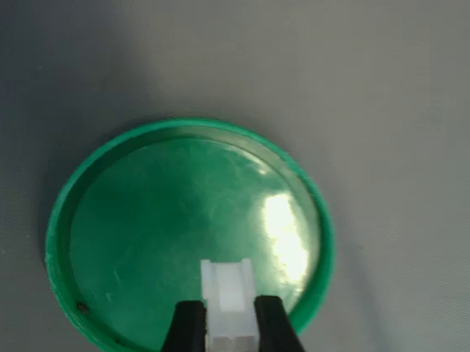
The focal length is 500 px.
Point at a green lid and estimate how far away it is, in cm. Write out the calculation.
Pixel: (178, 193)
Edge pixels: (49, 273), (323, 201)
Size in the image = √((323 − 49)² + (273 − 201)²) = 283 px
Physical size ≈ 8.6 cm
Distance = focal length × physical size / size in the image = 500 × 8.6 / 283 = 15.2 cm
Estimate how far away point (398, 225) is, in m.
0.161
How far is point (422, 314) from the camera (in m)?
0.174
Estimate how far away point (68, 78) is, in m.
0.140
